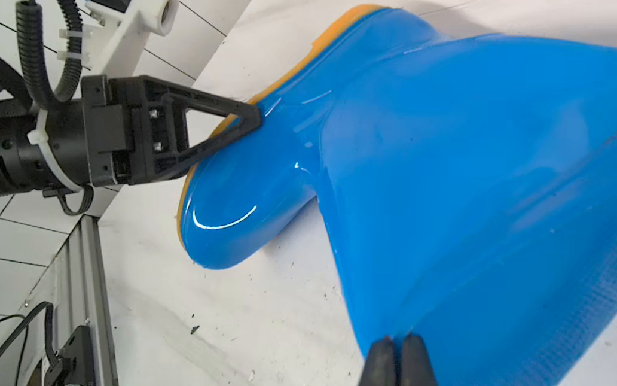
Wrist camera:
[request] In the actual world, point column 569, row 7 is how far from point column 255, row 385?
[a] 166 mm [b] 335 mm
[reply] [b] 335 mm
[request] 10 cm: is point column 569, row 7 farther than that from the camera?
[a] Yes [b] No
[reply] [a] Yes
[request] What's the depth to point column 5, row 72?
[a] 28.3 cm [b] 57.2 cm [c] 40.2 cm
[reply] [a] 28.3 cm
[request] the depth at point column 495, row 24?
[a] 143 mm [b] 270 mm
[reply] [b] 270 mm
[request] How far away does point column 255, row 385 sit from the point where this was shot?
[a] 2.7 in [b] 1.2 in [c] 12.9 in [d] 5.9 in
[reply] [c] 12.9 in
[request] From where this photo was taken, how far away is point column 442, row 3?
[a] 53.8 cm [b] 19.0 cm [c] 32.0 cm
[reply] [c] 32.0 cm
